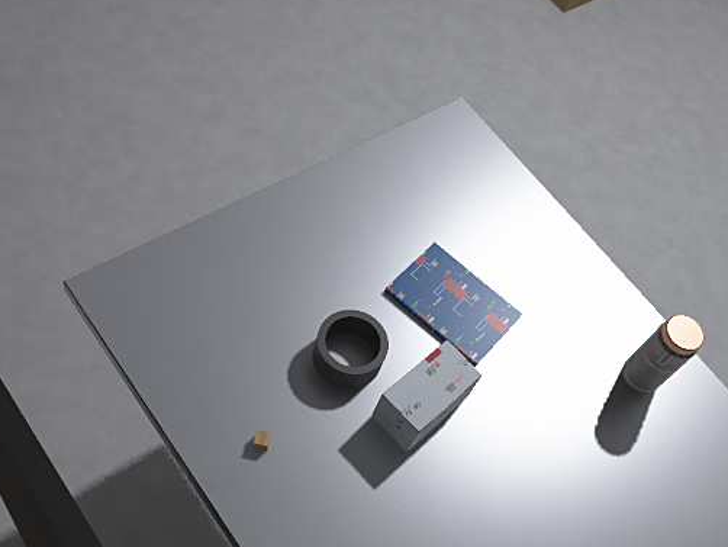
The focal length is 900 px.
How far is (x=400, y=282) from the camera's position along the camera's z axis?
1315mm

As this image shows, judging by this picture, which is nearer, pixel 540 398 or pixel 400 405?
pixel 400 405

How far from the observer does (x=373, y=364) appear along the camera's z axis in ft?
3.917

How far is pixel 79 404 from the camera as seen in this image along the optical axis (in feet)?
6.974

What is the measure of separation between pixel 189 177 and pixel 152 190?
0.108 metres

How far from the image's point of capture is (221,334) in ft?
4.036

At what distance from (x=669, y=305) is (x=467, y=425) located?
5.136 ft

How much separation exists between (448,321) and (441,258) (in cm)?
10.6

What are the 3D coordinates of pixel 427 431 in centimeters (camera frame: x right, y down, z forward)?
(8.4, 21.0, 118.9)

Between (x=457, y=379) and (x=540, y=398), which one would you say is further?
(x=540, y=398)

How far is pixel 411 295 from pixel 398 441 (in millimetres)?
225

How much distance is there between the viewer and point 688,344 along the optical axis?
119.0cm

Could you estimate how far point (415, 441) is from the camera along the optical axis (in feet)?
3.856

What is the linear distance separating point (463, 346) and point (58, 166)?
157.5 cm

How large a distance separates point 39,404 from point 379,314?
1151 millimetres

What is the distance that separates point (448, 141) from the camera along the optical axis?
1.490 meters

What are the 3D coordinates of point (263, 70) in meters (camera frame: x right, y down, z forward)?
(-0.307, -0.620, 2.779)

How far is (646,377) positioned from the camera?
4.146 feet

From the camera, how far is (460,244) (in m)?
1.384

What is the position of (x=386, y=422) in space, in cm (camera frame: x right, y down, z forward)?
(3.0, 19.7, 118.5)
